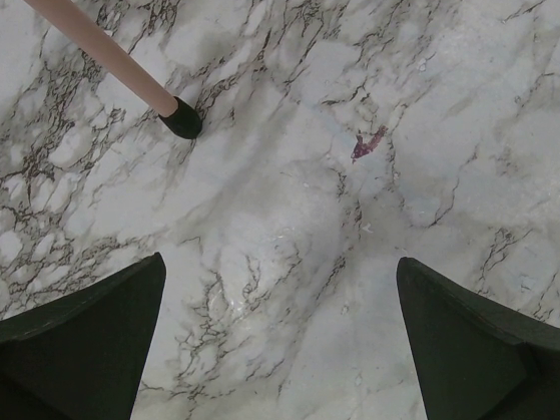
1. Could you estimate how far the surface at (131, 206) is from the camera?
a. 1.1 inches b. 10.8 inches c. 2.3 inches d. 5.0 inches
b
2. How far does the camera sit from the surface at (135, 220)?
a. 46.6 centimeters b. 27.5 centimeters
b
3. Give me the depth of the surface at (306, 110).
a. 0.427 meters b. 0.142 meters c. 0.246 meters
c
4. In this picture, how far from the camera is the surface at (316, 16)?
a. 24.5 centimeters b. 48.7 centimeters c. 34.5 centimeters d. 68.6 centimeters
a
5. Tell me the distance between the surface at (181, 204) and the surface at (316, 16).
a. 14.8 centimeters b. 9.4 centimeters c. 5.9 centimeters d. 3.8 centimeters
a
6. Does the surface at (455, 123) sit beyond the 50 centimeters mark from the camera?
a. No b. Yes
a
